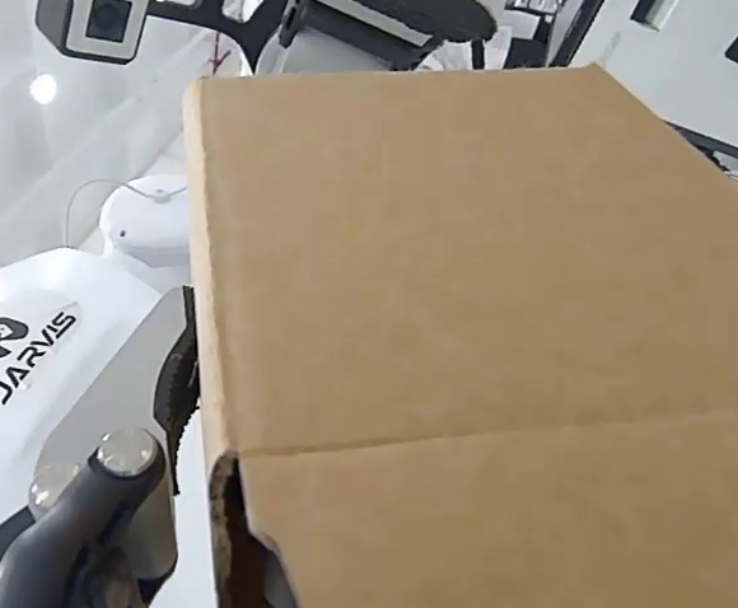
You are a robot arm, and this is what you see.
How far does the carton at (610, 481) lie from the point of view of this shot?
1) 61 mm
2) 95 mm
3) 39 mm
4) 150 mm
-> 1
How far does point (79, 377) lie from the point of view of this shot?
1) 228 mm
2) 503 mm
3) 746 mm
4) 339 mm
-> 4
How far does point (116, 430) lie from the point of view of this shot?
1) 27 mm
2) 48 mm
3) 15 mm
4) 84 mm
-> 4
